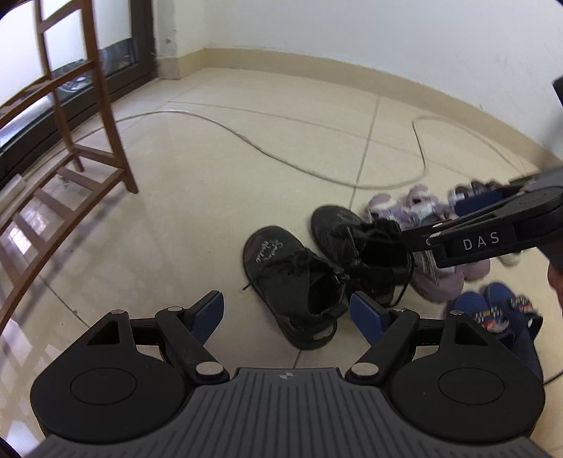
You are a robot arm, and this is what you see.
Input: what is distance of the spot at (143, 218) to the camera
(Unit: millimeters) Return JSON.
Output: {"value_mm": 389}
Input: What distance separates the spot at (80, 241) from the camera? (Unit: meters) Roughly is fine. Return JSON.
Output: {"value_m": 0.35}
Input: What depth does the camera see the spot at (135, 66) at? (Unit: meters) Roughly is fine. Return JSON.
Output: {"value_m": 0.74}
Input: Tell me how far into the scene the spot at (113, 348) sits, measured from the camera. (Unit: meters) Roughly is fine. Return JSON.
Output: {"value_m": 0.06}
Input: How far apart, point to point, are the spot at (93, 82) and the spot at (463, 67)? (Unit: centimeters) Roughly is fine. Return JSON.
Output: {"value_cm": 103}
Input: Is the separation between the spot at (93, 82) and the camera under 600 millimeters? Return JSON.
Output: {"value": true}
